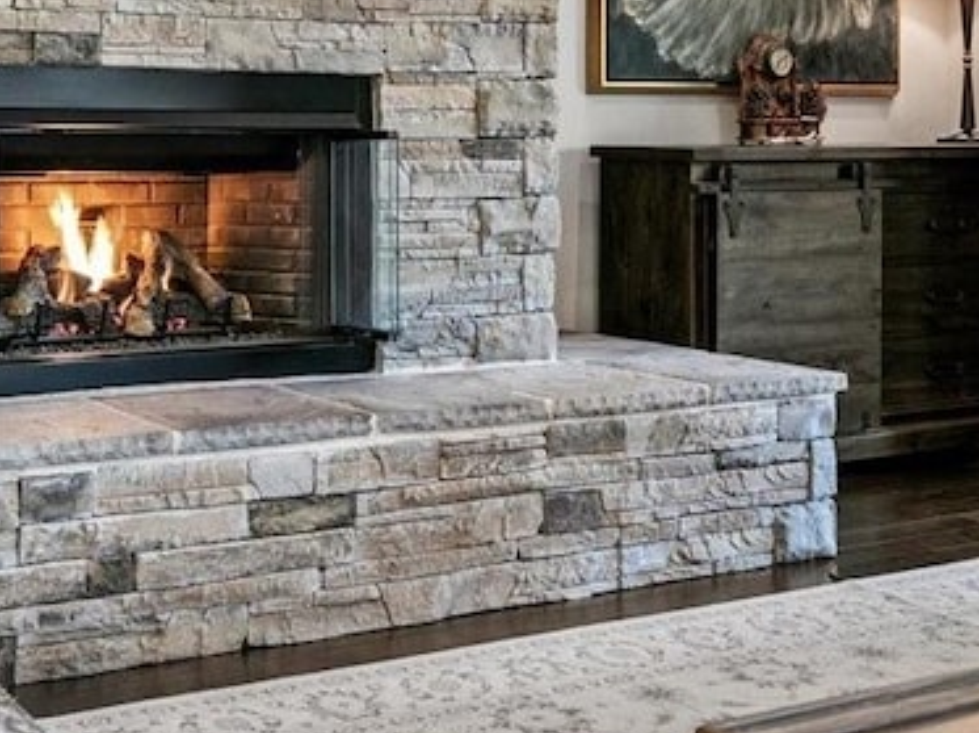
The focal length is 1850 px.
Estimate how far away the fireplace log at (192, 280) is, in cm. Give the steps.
Edges: (150, 237), (250, 323)
True span ≈ 31.1 cm
Span in the image = sqrt((250 - 150)^2 + (323 - 237)^2) = 132 px
Depth = focal length * true span / span in the image = 1850 * 31.1 / 132 = 435.9 cm
